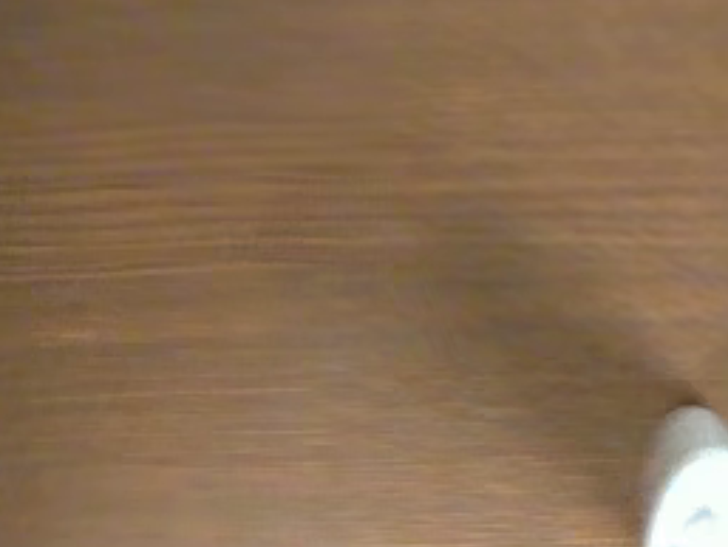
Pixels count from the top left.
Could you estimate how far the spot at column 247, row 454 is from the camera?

Roughly 35.5 cm.

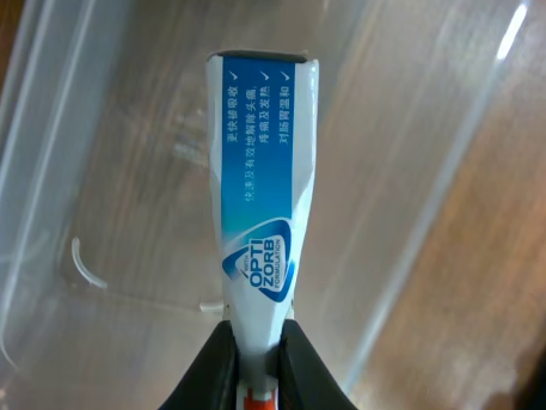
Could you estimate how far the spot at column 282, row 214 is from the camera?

Roughly 8.2 cm.

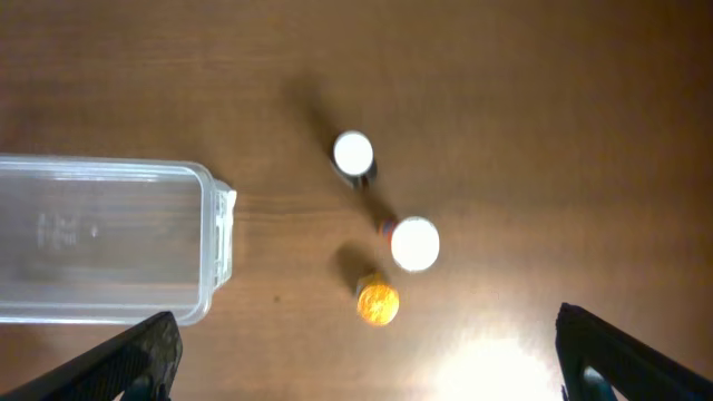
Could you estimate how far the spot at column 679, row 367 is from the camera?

Roughly 6.5 cm.

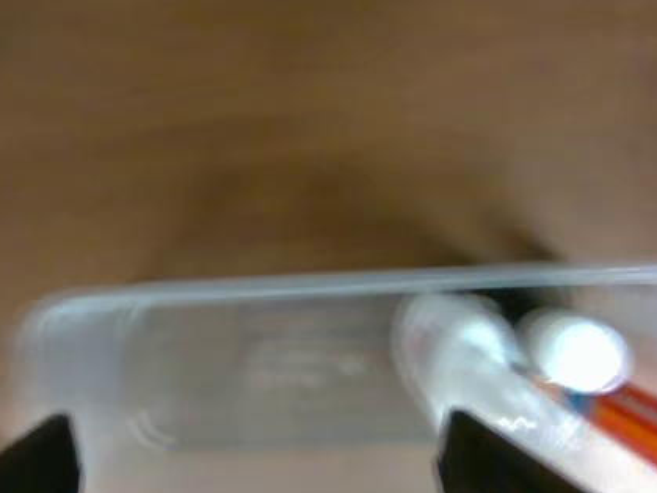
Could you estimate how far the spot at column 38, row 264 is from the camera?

Roughly 31.3 cm.

